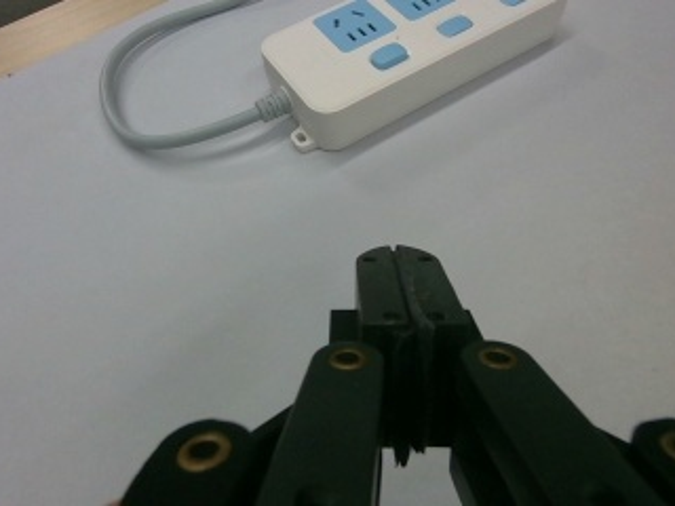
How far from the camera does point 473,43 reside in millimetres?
234

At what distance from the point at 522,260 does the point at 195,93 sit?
0.680 ft

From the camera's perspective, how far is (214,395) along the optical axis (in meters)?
0.19

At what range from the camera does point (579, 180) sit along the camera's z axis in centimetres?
22.5

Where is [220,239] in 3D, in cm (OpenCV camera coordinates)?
(-5.7, -0.7, 22.5)

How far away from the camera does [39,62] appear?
0.30m

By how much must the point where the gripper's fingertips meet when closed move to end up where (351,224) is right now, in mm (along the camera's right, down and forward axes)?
(-7, -21, 111)

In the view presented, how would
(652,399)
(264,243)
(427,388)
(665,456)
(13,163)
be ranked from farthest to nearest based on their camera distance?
(13,163) → (264,243) → (652,399) → (427,388) → (665,456)

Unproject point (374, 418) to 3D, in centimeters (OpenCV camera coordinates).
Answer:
(0.5, 2.2, 6.1)

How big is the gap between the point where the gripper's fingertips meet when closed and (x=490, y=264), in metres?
0.11

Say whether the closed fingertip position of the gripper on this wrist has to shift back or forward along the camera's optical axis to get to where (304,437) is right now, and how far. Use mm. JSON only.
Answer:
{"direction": "back", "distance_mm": 55}

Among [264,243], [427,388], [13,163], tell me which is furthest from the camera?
[13,163]

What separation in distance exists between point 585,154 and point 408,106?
9.5 centimetres

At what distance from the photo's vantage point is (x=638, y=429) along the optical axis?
0.06m

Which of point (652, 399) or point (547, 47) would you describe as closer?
point (652, 399)

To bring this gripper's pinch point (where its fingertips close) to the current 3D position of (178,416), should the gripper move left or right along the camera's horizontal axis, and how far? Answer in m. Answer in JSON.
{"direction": "left", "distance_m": 0.078}

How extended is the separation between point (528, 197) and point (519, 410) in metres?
0.18

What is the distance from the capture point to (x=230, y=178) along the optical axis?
24.2 cm

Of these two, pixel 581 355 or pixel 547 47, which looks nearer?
pixel 581 355

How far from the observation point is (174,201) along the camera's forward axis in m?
0.24

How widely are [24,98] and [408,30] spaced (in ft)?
0.78

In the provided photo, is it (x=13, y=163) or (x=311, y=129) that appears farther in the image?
(x=13, y=163)

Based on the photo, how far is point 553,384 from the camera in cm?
6.6

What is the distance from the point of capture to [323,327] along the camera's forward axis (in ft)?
0.65

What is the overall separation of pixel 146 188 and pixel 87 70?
114mm

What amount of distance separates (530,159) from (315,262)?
4.85 inches

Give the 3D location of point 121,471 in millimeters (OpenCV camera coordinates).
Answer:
(-83, 84, 178)
